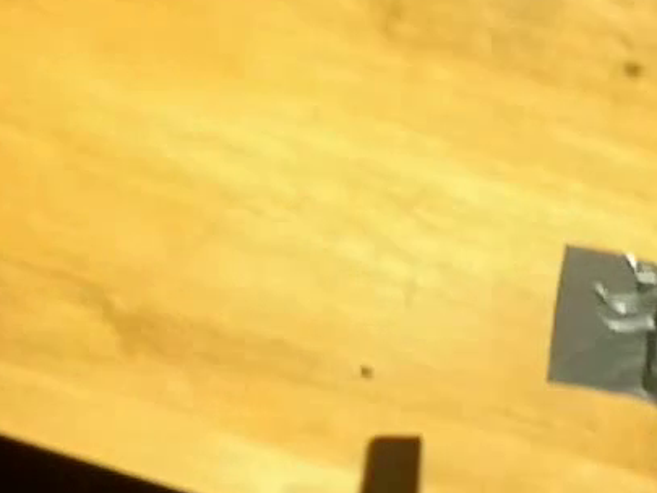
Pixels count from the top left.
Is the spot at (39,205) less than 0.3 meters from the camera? nope
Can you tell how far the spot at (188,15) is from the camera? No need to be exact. 0.30 meters
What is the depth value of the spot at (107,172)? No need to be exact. 0.36 meters
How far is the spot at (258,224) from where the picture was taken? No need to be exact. 0.35 meters
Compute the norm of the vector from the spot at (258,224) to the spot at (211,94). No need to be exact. 0.05 meters
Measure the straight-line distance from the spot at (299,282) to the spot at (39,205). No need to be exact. 0.08 meters
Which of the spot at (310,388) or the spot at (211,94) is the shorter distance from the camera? the spot at (211,94)
